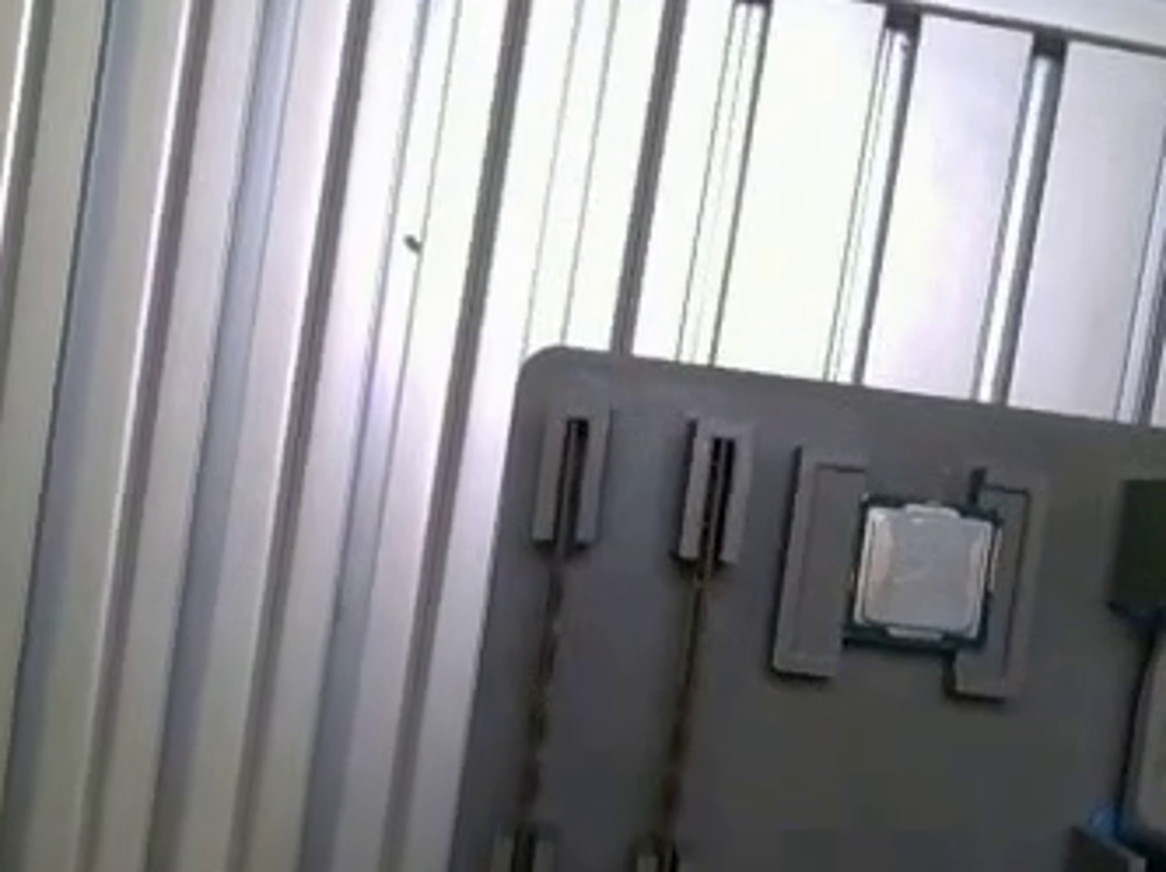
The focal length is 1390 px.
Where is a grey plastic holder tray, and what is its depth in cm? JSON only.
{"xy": [880, 800], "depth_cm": 36.3}
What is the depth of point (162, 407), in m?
0.36
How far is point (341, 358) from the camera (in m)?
0.36
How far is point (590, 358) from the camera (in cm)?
35.2
